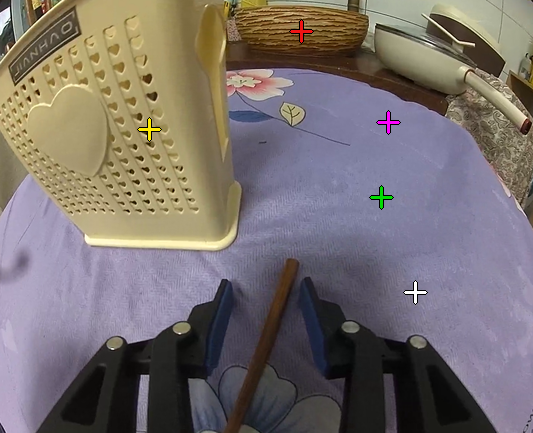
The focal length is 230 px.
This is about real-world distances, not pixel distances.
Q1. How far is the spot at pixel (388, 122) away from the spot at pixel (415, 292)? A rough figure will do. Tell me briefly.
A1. Roughly 21 cm.

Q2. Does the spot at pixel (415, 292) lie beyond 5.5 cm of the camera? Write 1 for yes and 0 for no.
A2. 1

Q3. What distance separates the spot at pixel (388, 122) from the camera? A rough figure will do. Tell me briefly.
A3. Approximately 24 cm.

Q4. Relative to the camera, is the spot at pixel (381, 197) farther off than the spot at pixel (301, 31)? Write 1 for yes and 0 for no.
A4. 0

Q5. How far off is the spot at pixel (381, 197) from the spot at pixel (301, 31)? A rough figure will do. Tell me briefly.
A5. I'd say 47 cm.

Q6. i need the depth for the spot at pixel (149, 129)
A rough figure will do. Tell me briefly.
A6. 8 cm, roughly.

